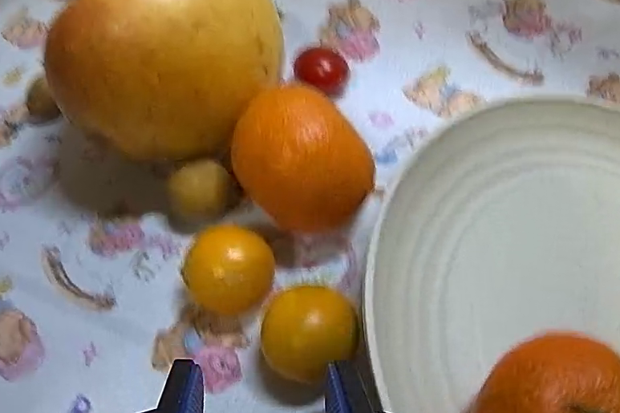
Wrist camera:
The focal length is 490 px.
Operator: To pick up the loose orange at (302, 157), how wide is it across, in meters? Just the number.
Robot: 0.049
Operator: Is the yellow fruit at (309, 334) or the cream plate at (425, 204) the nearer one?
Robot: yellow fruit
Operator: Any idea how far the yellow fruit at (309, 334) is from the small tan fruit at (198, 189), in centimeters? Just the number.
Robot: 6.7
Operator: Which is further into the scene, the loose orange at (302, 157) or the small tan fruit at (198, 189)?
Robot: small tan fruit
